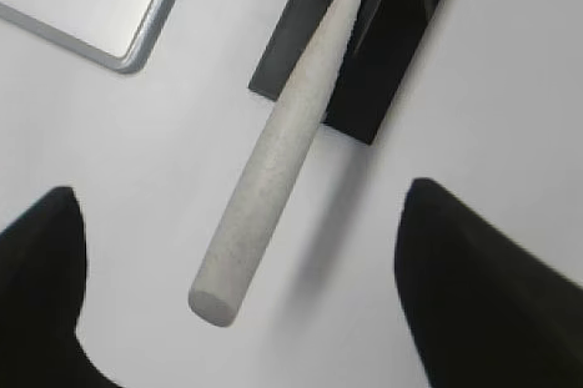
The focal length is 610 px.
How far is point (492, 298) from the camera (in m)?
0.081
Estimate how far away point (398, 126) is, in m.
0.350
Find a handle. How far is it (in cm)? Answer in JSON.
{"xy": [264, 190], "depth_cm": 21.1}
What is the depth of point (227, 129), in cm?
36.2
